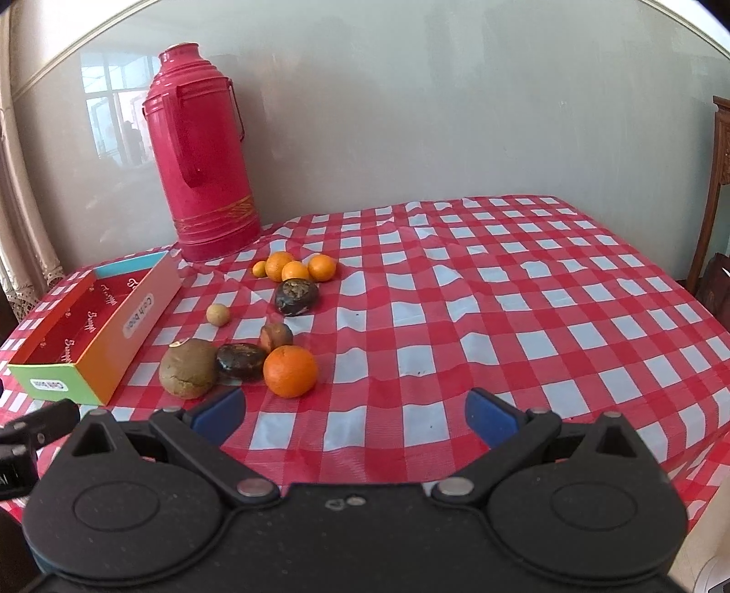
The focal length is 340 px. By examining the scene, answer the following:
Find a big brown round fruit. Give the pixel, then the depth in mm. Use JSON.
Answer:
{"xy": [188, 367], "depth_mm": 248}

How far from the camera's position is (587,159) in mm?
539

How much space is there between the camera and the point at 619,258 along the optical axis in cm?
35.3

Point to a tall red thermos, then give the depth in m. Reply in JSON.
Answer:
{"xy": [205, 151], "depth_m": 0.418}

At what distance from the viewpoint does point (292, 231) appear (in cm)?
53.9

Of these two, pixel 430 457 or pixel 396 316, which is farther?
pixel 396 316

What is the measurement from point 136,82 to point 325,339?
0.640m

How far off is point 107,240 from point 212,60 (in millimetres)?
468

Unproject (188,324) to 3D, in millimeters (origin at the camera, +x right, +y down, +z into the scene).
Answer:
(-196, 16, 362)

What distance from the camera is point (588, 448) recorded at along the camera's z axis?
0.203 ft

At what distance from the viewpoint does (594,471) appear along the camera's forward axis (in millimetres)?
52

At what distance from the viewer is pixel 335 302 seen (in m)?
0.353

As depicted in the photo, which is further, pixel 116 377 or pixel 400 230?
pixel 400 230

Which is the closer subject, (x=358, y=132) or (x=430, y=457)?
(x=430, y=457)

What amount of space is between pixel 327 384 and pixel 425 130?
1.601 ft

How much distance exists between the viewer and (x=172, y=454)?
7.0 centimetres

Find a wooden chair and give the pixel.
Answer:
(716,192)

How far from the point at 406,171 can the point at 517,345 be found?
0.424 meters

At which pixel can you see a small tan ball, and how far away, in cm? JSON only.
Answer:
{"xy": [217, 314], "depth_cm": 33.5}

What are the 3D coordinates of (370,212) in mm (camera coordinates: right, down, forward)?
(23, -171, 576)

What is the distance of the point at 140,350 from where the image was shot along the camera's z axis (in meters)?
0.330
